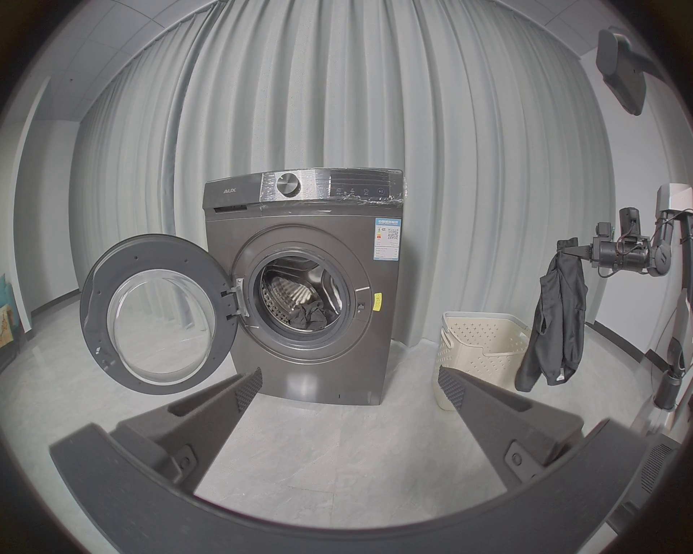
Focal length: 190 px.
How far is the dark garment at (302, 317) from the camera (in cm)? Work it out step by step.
Physical size ≈ 13.8 cm
Edges: (289, 321), (324, 313)
Apparent size = √((324 - 289)² + (321 - 313)²) = 36 px
Distance = focal length × physical size / apparent size = 190 × 13.8 / 36 = 72.8 cm
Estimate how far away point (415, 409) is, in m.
0.648
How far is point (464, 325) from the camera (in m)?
0.745
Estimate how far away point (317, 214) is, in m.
0.475
